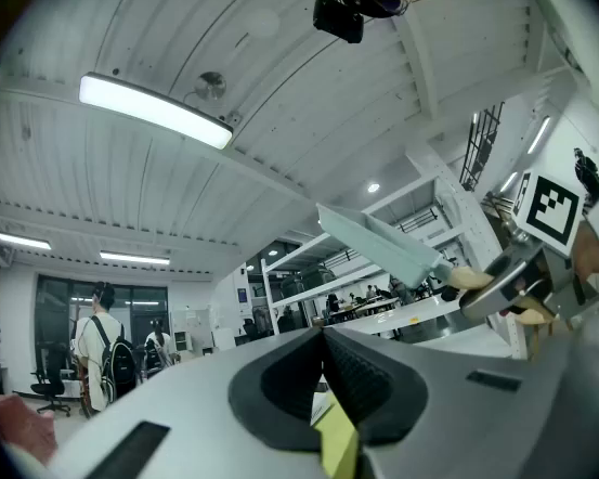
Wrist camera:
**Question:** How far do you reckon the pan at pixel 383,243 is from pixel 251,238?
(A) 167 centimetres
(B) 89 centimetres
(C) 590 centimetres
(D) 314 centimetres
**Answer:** (D)

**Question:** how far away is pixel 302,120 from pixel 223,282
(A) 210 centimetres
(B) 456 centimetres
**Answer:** (B)

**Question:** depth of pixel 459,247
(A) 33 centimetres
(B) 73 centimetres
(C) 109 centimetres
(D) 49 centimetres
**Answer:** (C)

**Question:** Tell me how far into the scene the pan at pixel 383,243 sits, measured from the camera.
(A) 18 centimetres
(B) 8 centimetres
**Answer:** (A)

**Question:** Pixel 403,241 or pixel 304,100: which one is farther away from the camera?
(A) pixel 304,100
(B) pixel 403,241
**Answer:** (A)

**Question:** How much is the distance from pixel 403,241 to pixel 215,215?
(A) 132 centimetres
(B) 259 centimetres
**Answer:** (B)

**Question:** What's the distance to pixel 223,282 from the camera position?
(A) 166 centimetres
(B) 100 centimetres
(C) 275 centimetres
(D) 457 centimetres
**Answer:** (D)

